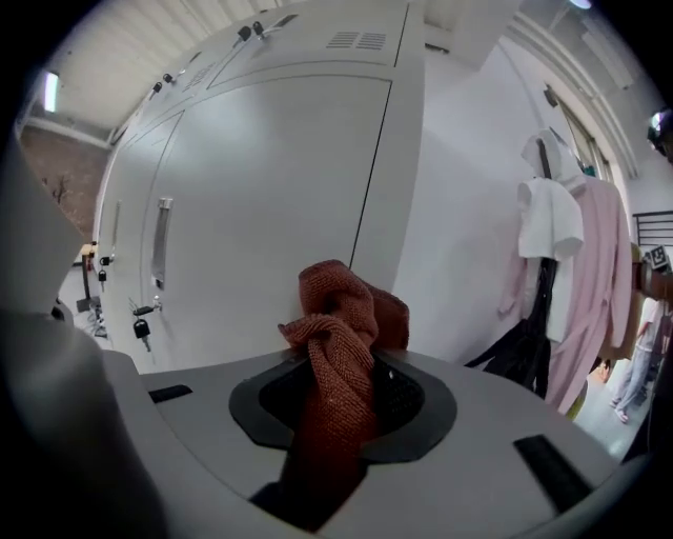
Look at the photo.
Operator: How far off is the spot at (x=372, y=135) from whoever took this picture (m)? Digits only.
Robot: 0.085
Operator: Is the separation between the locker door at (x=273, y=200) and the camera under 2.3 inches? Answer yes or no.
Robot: no
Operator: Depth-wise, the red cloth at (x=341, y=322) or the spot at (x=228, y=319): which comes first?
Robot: red cloth at (x=341, y=322)
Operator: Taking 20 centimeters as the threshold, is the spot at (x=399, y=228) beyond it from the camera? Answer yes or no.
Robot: no
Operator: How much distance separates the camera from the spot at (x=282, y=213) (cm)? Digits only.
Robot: 9.5
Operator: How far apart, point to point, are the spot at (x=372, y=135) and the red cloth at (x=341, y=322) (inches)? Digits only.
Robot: 4.6
